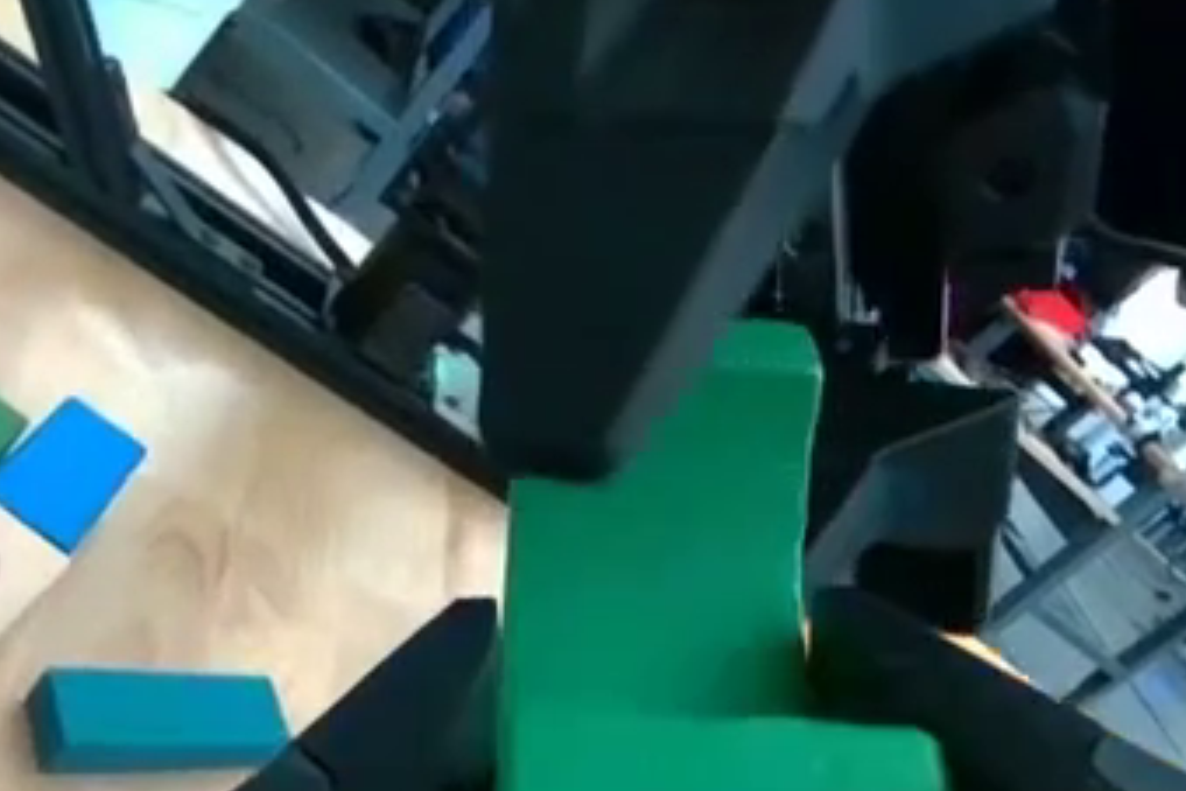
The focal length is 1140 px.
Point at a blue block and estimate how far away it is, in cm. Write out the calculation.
Location: (61, 474)
Endpoints: (23, 441), (108, 502)
Size in the image = √((108 − 23)² + (502 − 441)²) = 105 px
Real size ≈ 2.9 cm
Depth = focal length × real size / size in the image = 1140 × 2.9 / 105 = 31.5 cm
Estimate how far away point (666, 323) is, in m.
0.093
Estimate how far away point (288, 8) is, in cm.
246.7
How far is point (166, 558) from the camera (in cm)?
37.7
